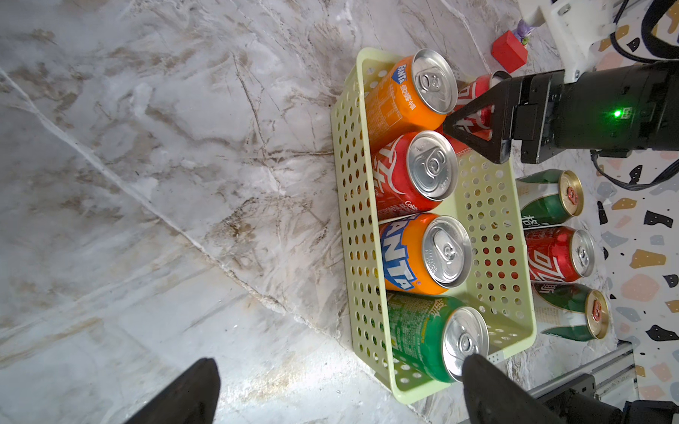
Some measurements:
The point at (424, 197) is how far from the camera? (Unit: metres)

It's roughly 0.202 m from the lens.

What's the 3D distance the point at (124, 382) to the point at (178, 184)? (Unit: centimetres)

15.3 cm

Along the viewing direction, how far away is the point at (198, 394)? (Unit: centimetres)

7.9 cm, roughly.

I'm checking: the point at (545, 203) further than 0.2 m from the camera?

yes

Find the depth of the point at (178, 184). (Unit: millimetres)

228 mm.

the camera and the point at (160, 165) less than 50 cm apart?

yes

